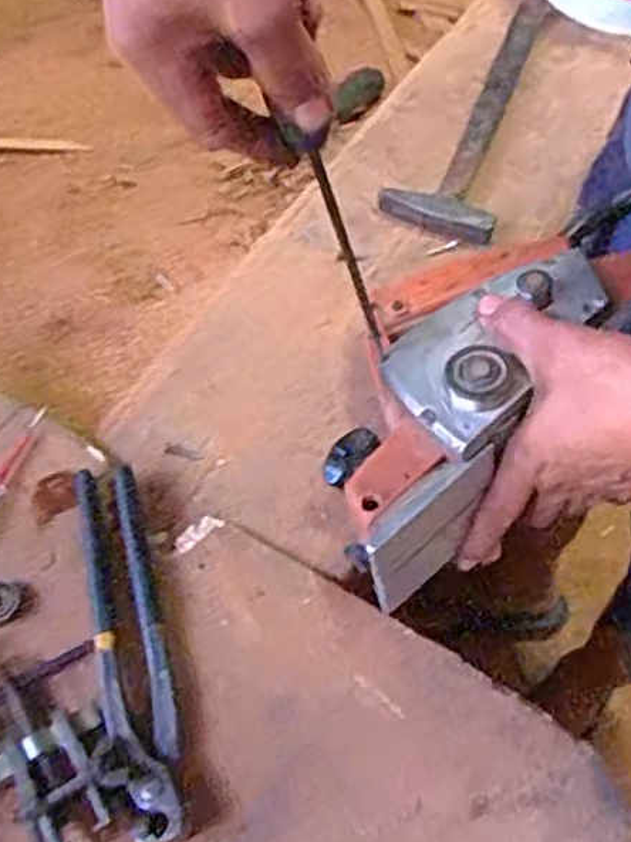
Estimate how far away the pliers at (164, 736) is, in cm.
46.6
